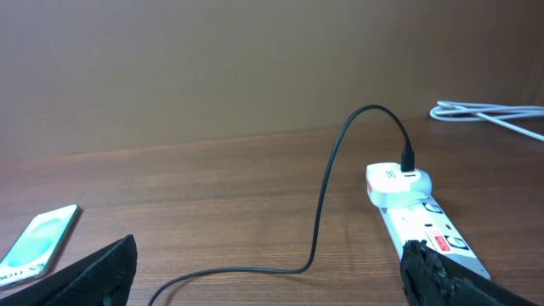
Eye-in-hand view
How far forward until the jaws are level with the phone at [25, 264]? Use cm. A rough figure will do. Approximately 18 cm.
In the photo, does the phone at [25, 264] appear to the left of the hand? Yes
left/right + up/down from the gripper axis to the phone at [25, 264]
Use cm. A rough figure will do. Left 31 cm, down 21 cm.
